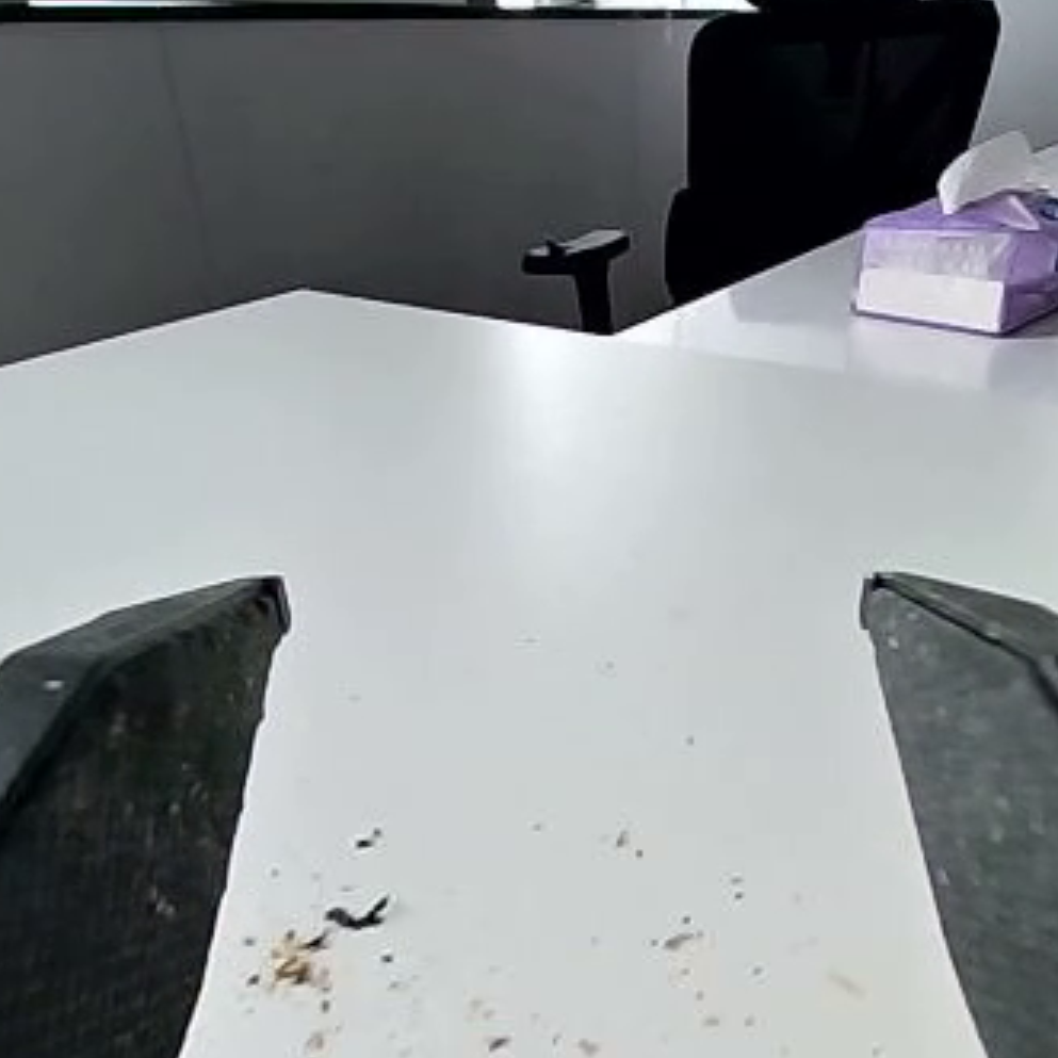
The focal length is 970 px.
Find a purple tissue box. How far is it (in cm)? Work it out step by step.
Pixel: (995, 266)
Opposite edges: (961, 326), (981, 203)
Size in the image = sqrt((981 - 961)^2 + (326 - 203)^2) = 125 px
Real size: about 7.0 cm
Distance = focal length * real size / size in the image = 970 * 7.0 / 125 = 54.3 cm
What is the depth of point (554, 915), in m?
0.197
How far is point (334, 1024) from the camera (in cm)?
17.7
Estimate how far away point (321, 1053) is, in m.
0.173
